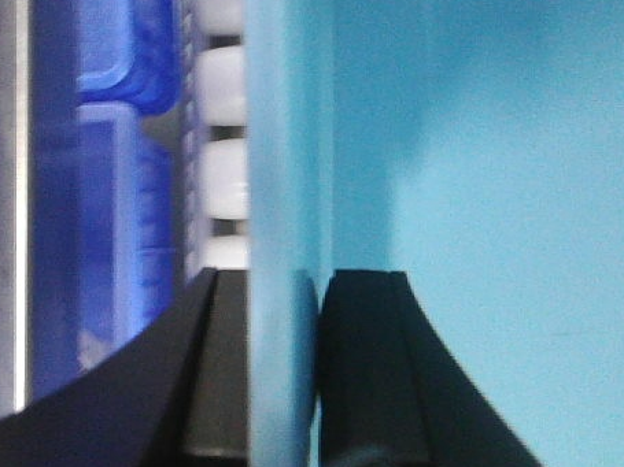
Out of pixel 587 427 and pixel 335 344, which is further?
pixel 587 427

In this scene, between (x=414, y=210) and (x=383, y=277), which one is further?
(x=414, y=210)

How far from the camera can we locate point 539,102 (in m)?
0.184

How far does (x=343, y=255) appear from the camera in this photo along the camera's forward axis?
21.9cm

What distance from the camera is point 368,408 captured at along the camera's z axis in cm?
8.2

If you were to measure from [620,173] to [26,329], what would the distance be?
0.186 metres

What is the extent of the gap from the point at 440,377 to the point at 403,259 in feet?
0.405

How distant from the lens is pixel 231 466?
0.270 feet

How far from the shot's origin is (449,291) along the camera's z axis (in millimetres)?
212

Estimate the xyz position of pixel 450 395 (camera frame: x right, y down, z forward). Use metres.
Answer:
(0.017, 0.020, 0.086)

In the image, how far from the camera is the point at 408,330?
10.0 centimetres

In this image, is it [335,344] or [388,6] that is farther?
[388,6]

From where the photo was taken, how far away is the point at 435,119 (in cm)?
20.3

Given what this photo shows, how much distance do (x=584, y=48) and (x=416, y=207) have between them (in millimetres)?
64

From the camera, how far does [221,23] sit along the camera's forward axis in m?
0.263

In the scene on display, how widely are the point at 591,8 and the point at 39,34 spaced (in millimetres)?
180

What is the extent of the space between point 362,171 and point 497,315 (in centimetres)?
5.9

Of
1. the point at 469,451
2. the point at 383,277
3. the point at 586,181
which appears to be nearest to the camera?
the point at 469,451

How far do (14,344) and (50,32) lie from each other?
0.361ft

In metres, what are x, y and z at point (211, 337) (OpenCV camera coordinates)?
(-0.015, 0.015, 0.100)

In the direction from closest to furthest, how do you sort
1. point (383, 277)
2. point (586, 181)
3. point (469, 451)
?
point (469, 451) < point (383, 277) < point (586, 181)

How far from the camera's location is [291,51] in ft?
0.348

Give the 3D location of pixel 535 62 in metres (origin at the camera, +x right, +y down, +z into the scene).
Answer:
(0.062, -0.047, 0.186)
